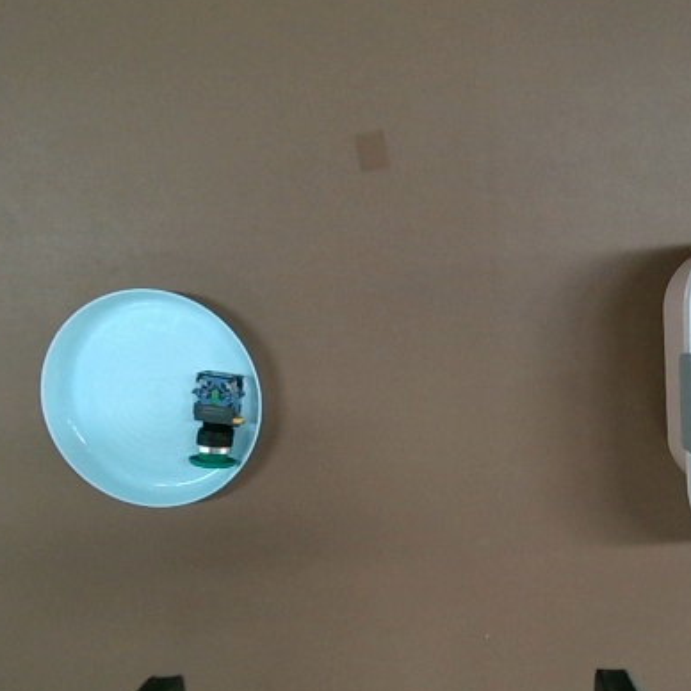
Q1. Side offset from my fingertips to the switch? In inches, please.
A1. Left: 6.6 in.

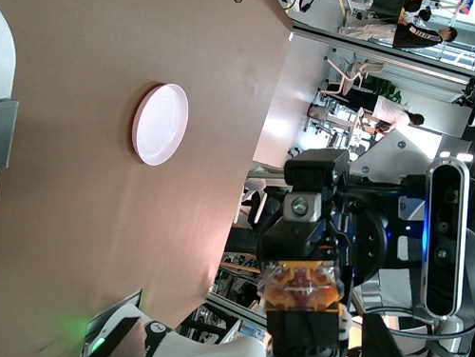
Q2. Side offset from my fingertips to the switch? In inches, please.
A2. Right: 0.8 in.

